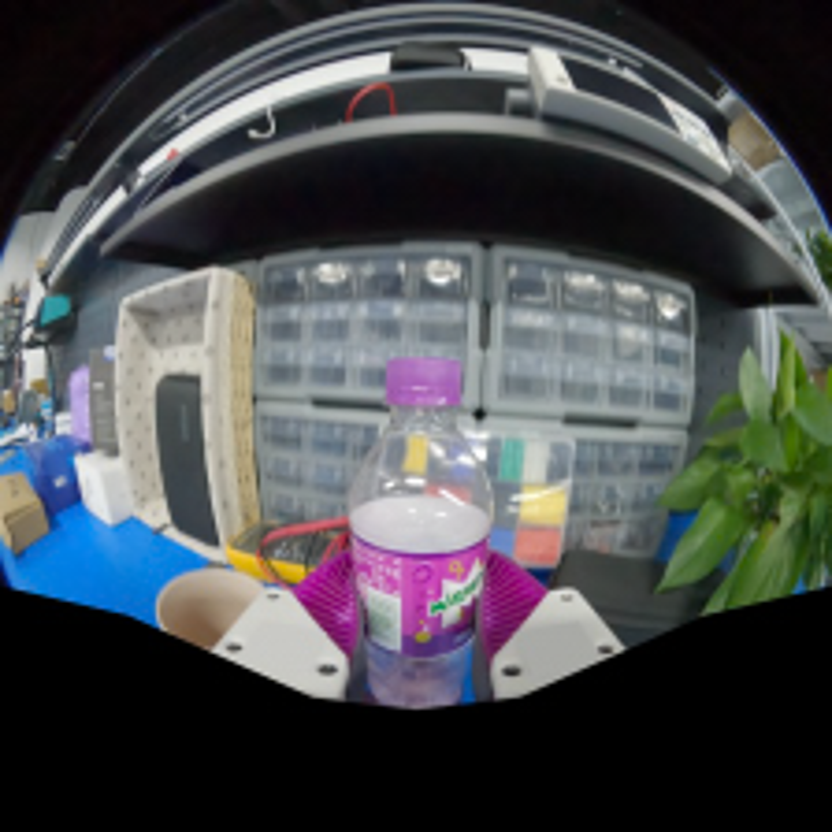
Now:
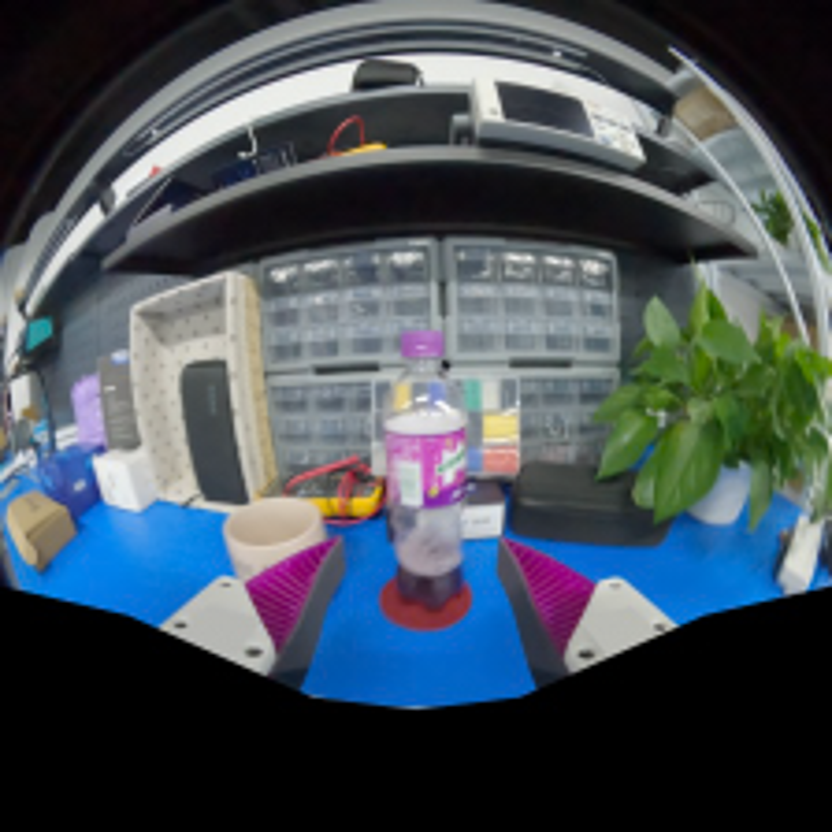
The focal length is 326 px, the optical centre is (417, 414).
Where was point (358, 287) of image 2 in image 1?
[376, 301]
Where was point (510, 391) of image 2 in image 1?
[561, 460]
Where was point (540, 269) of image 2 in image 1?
[608, 298]
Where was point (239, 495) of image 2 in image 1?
[210, 536]
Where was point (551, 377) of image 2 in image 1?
[612, 439]
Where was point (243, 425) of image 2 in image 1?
[215, 459]
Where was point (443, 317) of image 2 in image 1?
[483, 350]
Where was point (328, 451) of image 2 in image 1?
[322, 501]
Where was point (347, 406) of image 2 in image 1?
[349, 452]
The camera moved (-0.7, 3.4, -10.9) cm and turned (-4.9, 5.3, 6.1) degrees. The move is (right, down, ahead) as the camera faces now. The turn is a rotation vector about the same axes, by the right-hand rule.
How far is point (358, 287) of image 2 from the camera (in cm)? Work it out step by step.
Same point in image 1: (376, 301)
Lens distortion: too large to triangulate
Estimated depth ~ 43.1 cm
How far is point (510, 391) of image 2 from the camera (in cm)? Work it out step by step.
Same point in image 1: (561, 460)
Lens distortion: too large to triangulate
Estimated depth ~ 41.3 cm
